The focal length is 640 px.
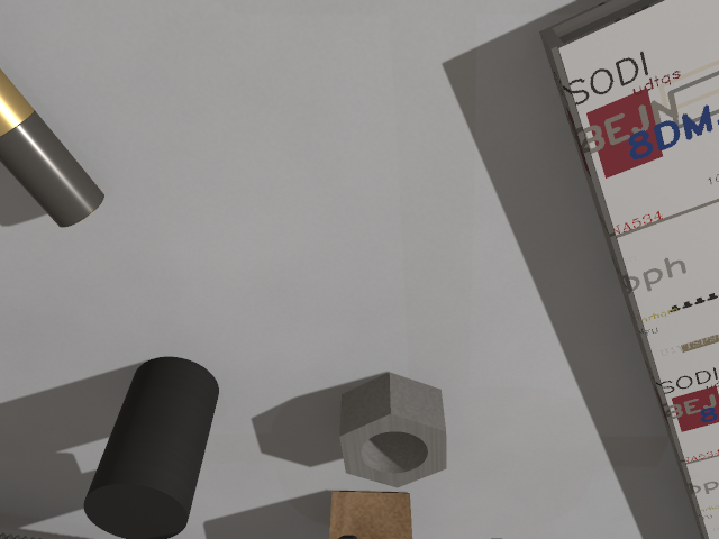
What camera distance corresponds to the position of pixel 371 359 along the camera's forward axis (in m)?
0.158

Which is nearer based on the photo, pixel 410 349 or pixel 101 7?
pixel 101 7

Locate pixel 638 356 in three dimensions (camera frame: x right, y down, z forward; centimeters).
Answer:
(6.8, 2.1, 15.6)

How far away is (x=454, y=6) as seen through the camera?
10.7 cm

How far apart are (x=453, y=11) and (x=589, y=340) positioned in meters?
0.085

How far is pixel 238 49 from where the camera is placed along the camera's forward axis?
0.366 ft

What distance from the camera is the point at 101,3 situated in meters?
0.107

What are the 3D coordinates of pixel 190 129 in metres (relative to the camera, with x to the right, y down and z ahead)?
(-0.032, -0.026, 0.121)

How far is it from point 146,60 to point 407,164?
0.168 feet

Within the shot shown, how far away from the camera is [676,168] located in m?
0.113

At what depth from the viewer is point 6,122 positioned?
11.0 centimetres

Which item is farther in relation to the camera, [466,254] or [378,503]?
[378,503]

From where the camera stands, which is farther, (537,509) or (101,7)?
(537,509)

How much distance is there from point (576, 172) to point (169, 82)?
7.9cm

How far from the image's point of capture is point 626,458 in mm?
180

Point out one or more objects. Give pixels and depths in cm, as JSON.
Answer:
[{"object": "cylinder", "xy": [154, 451], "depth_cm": 13.6}, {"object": "battery", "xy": [43, 161], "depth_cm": 11.5}, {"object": "nut", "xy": [388, 413], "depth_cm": 15.0}]

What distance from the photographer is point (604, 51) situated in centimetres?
10.1

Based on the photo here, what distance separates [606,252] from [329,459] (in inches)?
3.77
